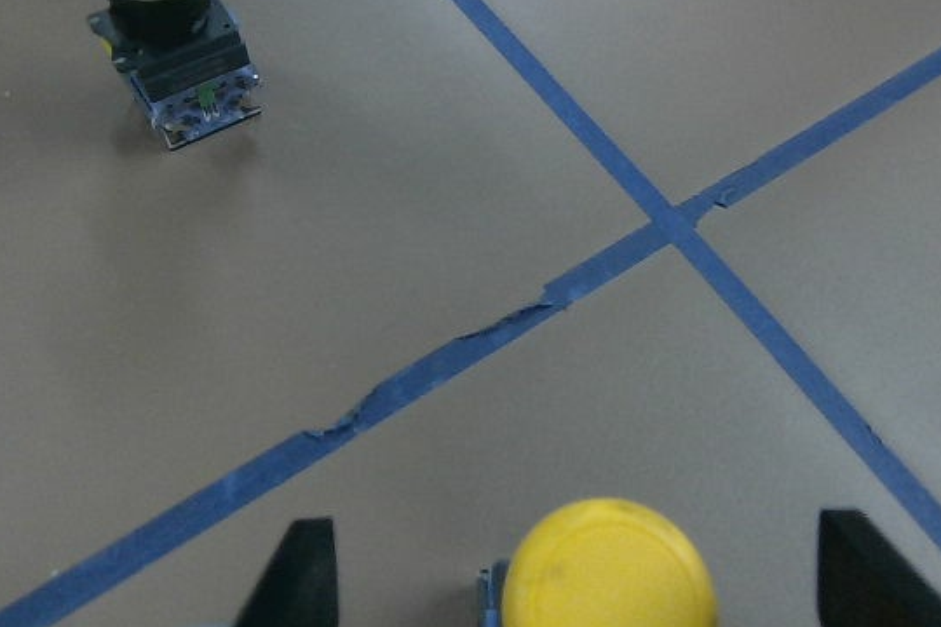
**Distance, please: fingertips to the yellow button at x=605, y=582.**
2.1 cm.

